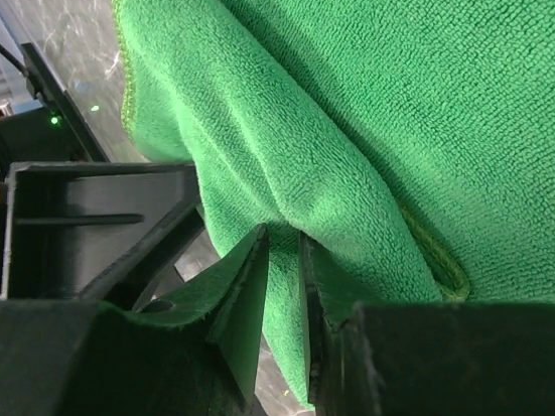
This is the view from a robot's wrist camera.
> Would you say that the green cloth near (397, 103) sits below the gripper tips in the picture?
No
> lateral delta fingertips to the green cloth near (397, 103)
Right by 3.2 cm
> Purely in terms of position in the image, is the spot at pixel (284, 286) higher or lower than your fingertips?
Lower
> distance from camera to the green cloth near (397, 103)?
10.5 cm
